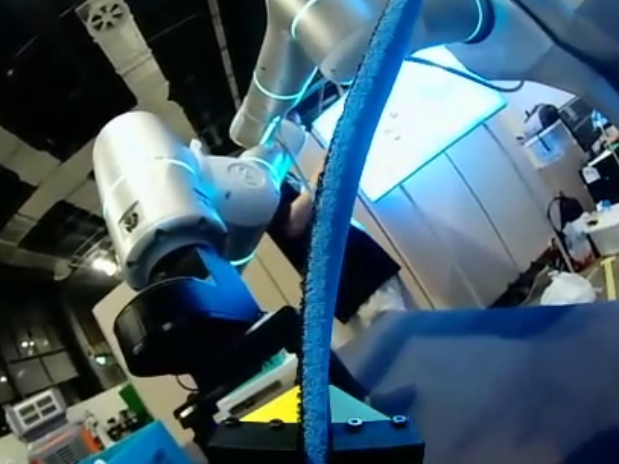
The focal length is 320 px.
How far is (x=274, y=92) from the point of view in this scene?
19.30 inches

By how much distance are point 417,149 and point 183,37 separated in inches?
168.34

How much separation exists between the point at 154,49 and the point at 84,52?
112.1 centimetres

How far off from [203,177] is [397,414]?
0.355 metres

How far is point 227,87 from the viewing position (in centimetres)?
536.1

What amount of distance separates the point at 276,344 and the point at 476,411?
0.218 meters

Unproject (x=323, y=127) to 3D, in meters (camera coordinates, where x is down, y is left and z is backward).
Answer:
(-0.694, -0.087, -2.044)

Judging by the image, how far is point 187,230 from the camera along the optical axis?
229mm

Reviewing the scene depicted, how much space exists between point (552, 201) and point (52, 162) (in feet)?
21.864

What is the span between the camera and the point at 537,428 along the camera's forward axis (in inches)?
6.63

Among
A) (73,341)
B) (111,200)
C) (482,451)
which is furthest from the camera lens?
(73,341)

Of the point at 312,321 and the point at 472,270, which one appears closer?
the point at 312,321

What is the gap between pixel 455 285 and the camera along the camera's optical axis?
2103mm

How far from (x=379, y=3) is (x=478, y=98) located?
1.623m

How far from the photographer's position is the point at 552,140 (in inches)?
79.27

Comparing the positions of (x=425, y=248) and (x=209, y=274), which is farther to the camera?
(x=425, y=248)

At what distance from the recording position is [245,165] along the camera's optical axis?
0.368m

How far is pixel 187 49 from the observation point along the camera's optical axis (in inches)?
168.01

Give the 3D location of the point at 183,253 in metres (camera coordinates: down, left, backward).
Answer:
(0.014, 0.092, -0.221)

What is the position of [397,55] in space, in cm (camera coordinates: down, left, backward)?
(-4.3, -2.1, -6.7)

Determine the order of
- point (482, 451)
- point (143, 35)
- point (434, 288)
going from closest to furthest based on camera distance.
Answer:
point (482, 451), point (434, 288), point (143, 35)

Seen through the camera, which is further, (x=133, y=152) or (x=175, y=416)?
(x=133, y=152)

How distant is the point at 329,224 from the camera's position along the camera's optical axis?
0.227 feet
